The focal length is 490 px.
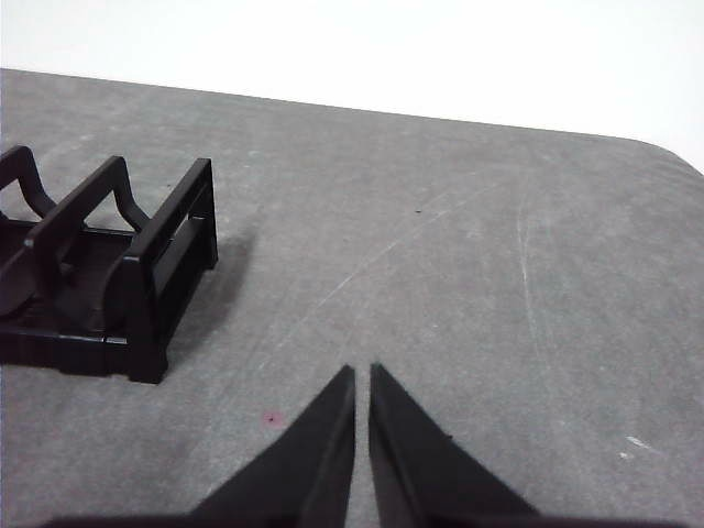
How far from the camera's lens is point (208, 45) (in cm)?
65.6

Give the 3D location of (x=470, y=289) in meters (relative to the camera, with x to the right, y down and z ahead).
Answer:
(0.080, 0.020, 0.362)

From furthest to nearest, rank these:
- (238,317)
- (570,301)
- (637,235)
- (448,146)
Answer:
(448,146) → (637,235) → (570,301) → (238,317)

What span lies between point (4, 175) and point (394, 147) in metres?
0.396

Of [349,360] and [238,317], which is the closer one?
[349,360]

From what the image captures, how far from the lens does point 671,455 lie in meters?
0.258

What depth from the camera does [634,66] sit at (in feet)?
2.166

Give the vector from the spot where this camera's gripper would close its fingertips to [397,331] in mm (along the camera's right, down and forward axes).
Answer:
(23, 14, 192)

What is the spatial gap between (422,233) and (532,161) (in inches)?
9.96

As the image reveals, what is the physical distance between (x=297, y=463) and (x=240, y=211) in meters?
0.361

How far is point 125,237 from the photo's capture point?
0.336 m

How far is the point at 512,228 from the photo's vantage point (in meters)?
0.449

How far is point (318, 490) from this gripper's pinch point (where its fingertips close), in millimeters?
49

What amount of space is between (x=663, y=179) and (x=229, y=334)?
554 mm

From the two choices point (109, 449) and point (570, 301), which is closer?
point (109, 449)

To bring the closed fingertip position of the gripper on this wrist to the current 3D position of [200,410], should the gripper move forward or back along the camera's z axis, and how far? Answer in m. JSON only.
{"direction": "forward", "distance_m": 0.126}

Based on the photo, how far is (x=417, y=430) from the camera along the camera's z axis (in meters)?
0.087

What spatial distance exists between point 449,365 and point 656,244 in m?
0.278

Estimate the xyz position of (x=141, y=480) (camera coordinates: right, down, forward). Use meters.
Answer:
(-0.095, 0.095, 0.217)

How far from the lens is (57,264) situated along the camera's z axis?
0.797 ft

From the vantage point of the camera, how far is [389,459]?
88 mm

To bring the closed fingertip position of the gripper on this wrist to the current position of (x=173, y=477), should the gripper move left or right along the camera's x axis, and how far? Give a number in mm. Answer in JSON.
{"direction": "left", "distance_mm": 83}

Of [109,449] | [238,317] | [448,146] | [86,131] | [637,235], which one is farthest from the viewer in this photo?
[448,146]

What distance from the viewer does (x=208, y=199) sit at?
1.068ft

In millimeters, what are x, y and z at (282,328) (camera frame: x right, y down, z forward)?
(-49, 41, 306)

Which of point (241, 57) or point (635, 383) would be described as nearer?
point (635, 383)

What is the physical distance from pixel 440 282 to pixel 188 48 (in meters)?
0.506
